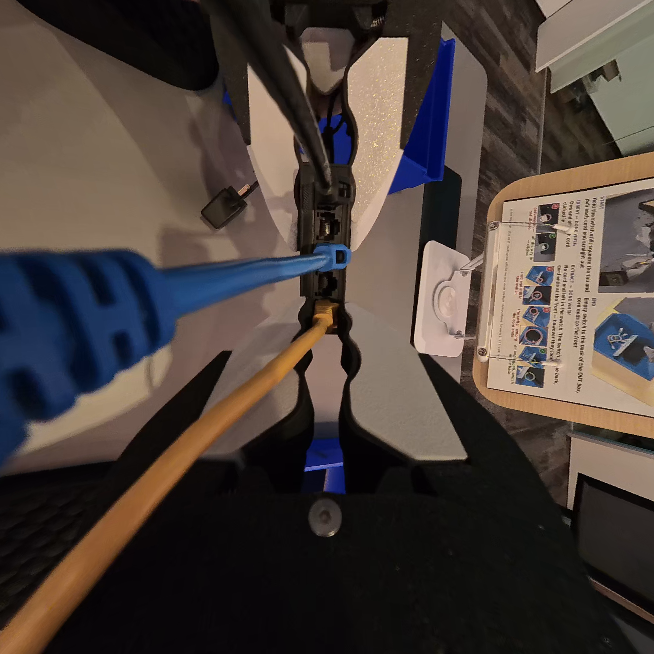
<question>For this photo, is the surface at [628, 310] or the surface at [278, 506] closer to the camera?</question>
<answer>surface at [278, 506]</answer>
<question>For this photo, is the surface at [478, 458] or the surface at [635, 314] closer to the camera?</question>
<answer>surface at [478, 458]</answer>
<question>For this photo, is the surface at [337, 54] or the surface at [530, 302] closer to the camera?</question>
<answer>surface at [337, 54]</answer>
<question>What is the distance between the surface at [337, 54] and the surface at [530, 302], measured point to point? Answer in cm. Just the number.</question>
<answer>39.5</answer>
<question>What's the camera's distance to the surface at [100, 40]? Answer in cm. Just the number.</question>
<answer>26.1</answer>
